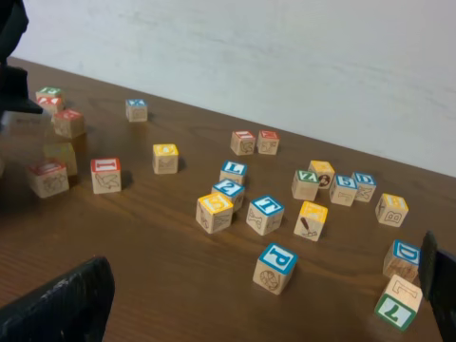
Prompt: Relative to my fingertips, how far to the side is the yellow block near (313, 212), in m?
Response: Around 0.058 m to the right.

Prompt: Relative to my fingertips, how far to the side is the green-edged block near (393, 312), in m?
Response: Around 0.120 m to the right.

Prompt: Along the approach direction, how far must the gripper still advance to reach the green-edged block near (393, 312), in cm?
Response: Roughly 13.3 cm.

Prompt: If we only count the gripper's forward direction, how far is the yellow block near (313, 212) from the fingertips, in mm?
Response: Something like 237 mm.

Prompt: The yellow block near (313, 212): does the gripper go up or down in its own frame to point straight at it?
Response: The gripper should go down.

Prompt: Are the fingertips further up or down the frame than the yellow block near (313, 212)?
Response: The fingertips are further down in the frame.

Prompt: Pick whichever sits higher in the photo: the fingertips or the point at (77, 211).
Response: In the photo, the point at (77, 211) appears higher than the fingertips.

